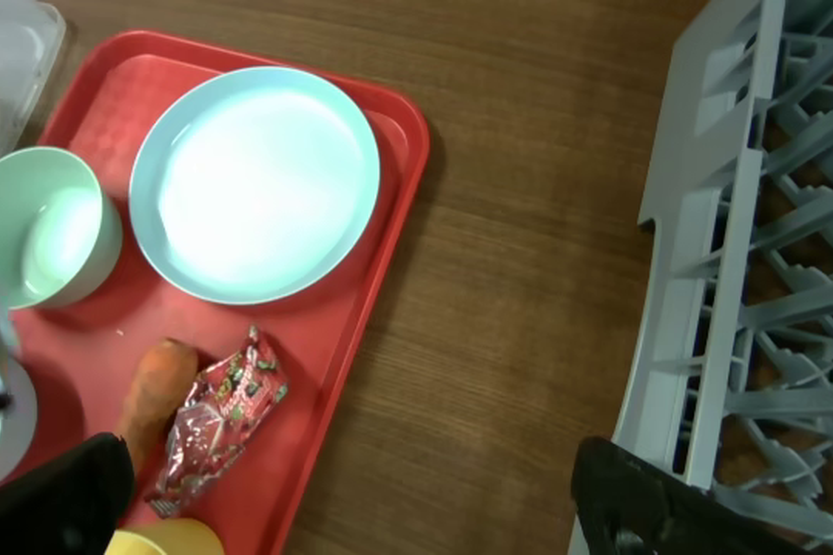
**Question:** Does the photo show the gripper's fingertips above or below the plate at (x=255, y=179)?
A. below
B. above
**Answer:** A.

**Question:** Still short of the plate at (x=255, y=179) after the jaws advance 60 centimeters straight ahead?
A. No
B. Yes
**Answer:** A.

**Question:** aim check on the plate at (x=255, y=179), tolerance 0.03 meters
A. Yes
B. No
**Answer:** B.

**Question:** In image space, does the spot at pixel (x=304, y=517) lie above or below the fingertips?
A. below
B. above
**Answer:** A.

